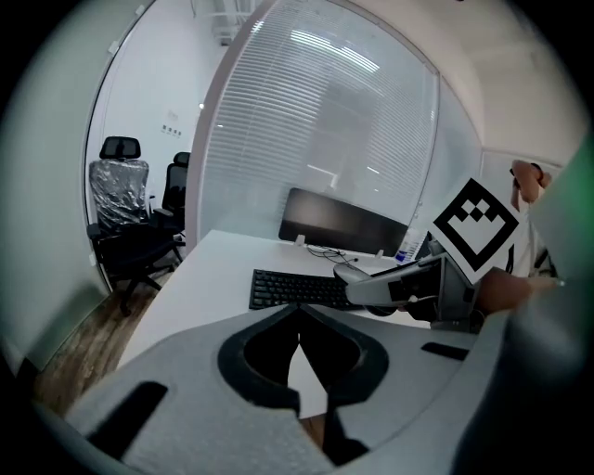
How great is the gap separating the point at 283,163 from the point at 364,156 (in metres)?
0.404

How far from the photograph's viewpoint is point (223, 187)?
536mm

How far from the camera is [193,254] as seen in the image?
0.378 metres

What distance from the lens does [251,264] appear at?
0.430 meters

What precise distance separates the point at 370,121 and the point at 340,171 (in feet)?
1.070

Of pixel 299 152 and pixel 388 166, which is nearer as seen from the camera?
pixel 299 152

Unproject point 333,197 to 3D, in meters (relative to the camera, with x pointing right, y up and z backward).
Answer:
(0.172, 0.194, -0.649)

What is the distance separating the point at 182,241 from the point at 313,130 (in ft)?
5.720

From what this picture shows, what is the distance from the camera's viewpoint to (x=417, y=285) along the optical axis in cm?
9.8

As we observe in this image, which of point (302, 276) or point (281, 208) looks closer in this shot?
point (302, 276)

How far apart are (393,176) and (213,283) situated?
960 mm

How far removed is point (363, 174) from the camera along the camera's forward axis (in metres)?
0.638

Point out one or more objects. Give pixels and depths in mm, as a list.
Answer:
- keyboard [297, 288]: 358 mm

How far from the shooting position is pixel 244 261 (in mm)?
435

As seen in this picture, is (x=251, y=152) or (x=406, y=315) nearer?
(x=406, y=315)

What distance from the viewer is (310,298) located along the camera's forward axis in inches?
13.38

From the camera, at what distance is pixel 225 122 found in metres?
0.439

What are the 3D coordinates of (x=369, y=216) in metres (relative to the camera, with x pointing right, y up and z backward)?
(0.377, 0.110, -0.685)
